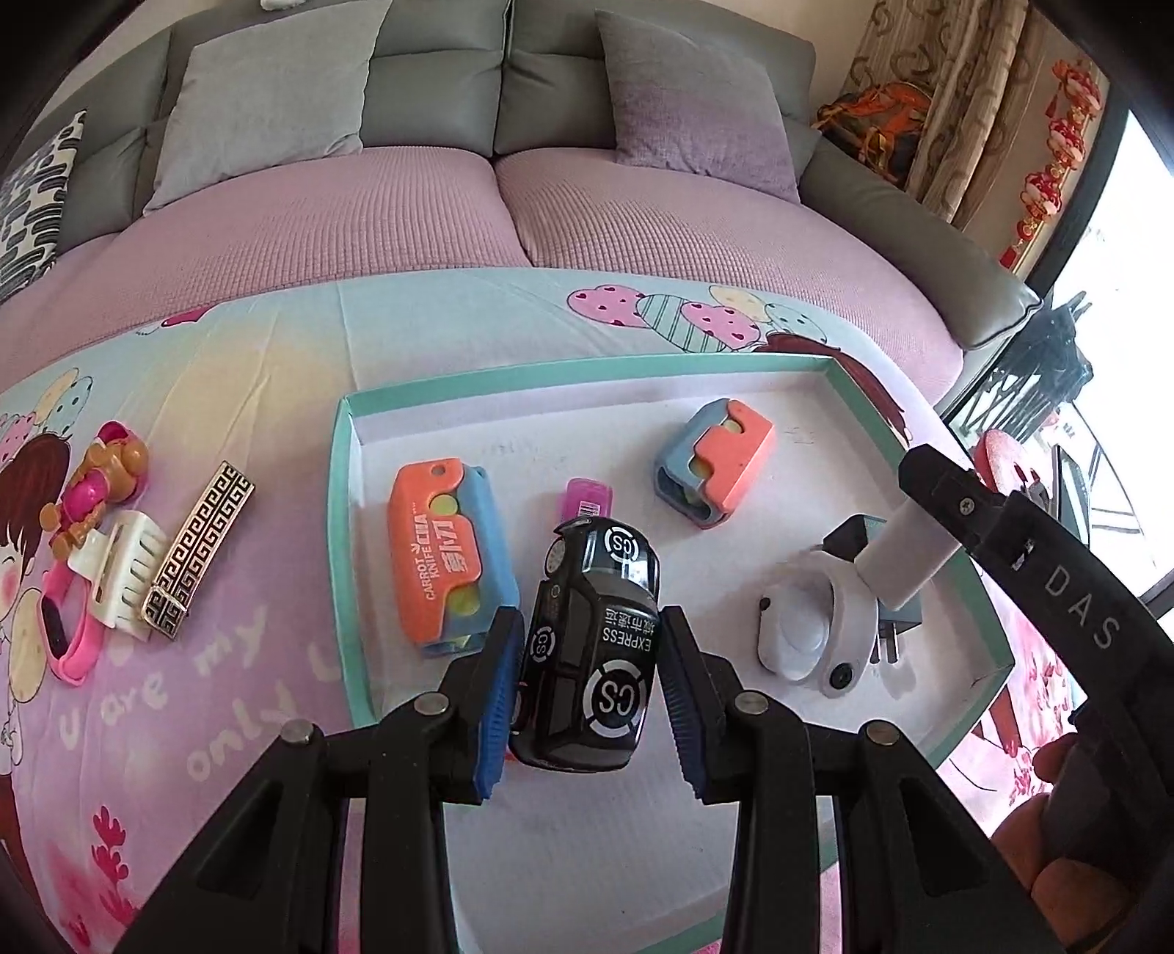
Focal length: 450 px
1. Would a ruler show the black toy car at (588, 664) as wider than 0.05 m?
No.
